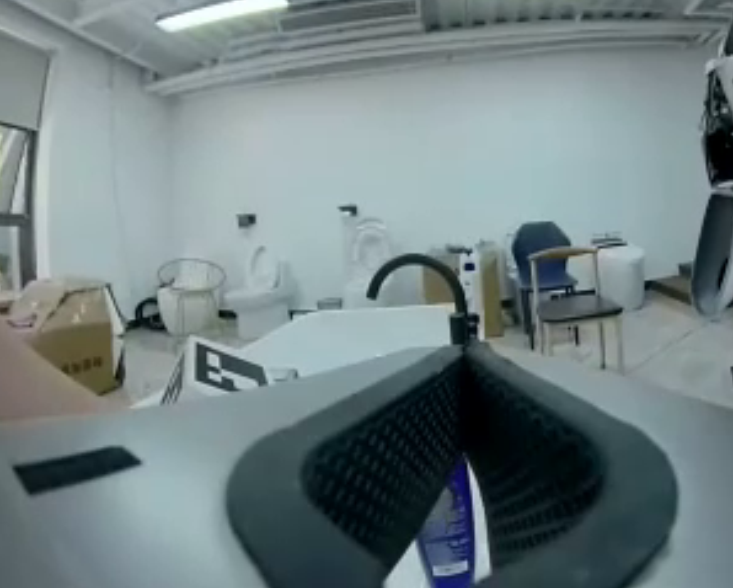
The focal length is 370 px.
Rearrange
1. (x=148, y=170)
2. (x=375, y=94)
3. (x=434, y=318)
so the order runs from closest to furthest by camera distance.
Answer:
(x=434, y=318), (x=375, y=94), (x=148, y=170)

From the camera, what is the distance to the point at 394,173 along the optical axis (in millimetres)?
3479

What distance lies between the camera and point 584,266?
2969 mm

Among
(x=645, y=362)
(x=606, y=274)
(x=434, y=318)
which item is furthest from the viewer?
(x=606, y=274)

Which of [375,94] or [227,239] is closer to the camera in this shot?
[375,94]

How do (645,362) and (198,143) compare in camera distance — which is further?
(198,143)

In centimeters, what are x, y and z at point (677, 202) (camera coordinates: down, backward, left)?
(-68.6, -277.4, -300.0)

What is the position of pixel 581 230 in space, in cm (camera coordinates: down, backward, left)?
(-50.5, -311.2, -200.2)

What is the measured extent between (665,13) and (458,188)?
292.3cm

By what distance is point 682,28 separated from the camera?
1.975 m

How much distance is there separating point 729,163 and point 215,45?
4.419 metres

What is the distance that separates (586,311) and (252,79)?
3.915m

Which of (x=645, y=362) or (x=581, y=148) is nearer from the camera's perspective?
(x=645, y=362)

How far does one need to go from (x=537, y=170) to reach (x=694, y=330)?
1966 mm

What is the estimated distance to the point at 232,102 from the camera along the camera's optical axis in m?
3.810

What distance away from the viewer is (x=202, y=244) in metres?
4.267

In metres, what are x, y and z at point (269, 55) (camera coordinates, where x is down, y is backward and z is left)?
(-2.207, -3.179, 1.070)

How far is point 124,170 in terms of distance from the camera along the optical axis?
143.47 inches

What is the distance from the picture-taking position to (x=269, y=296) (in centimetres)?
361.9

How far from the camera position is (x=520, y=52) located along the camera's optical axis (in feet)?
9.352

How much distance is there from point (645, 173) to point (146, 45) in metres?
5.321

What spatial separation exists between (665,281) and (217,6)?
14.677 ft

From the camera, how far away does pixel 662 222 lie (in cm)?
286.6
